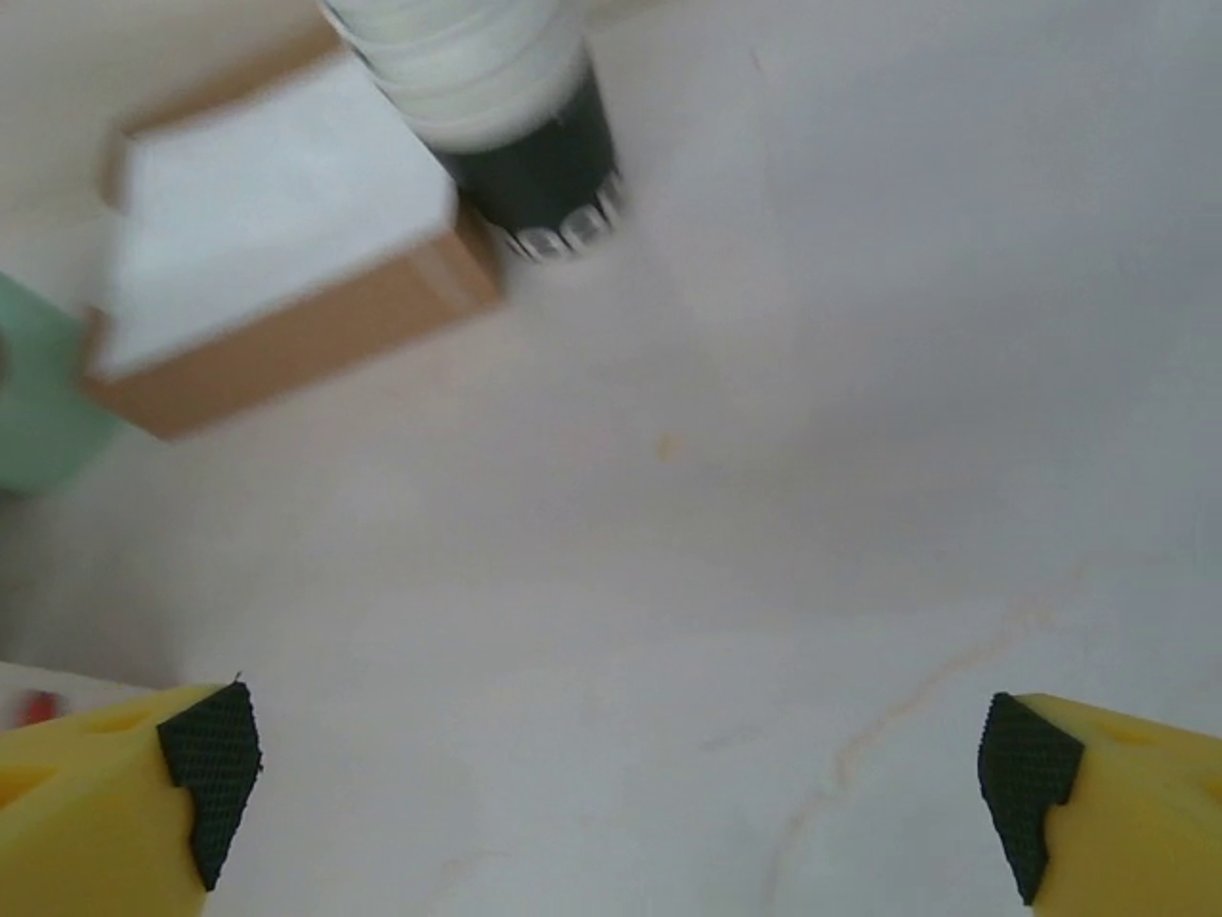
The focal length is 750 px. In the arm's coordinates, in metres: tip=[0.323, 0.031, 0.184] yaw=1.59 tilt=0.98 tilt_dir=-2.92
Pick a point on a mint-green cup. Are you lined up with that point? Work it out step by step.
Mint-green cup: at (52, 428)
Where the gripper would land, going straight down: (774, 803)
Gap right in the image ≈ -0.353 m
Gap up in the image ≈ 0.182 m
Image right, in the arm's axes = (cos(yaw), sin(yaw)) = (cos(1.59), sin(1.59)) = (-0.019, 1.000)
Image up, in the arm's axes = (-sin(yaw), cos(yaw)) = (-1.000, -0.019)
Move = gap right × image right + gap up × image up = -0.353 × (-0.019, 1.000) + 0.182 × (-1.000, -0.019) = (-0.175, -0.356) m
Target = tip + move = (0.323, 0.031) + (-0.175, -0.356) = (0.148, -0.325) m
Length of the move = √((-0.175)² + (-0.356)²) = 0.397 m
Lined up (within 0.02 m)? 0.397 ≥ 0.02, so no
